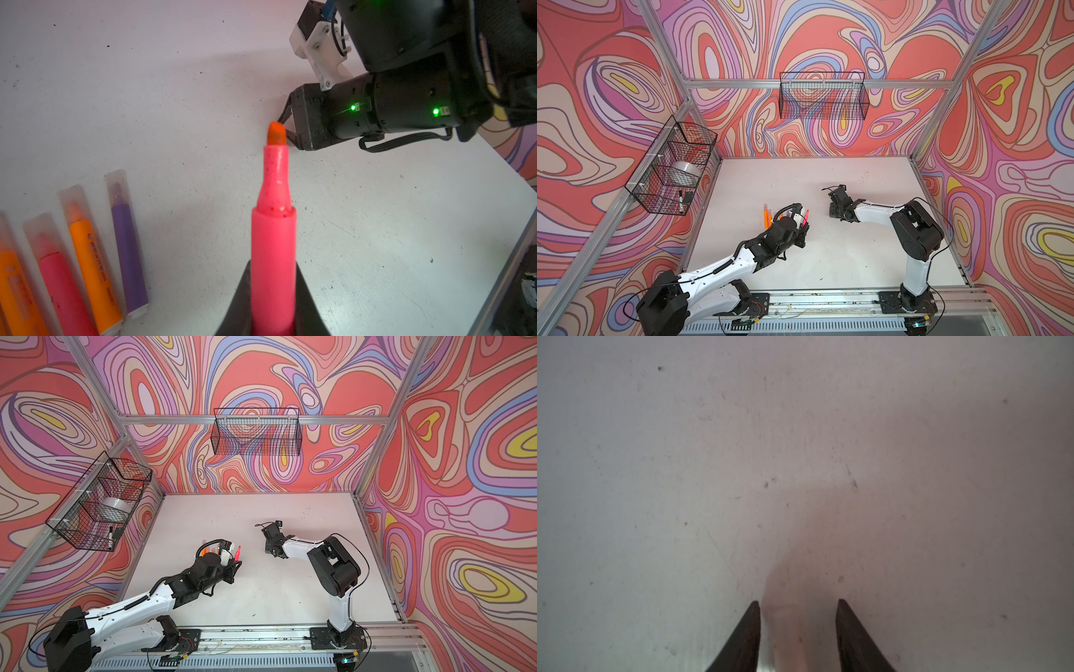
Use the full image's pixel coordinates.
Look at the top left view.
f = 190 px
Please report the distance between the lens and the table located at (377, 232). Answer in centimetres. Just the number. 26.6
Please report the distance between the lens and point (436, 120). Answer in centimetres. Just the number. 13.4
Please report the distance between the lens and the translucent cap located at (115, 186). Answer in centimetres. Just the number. 20.7
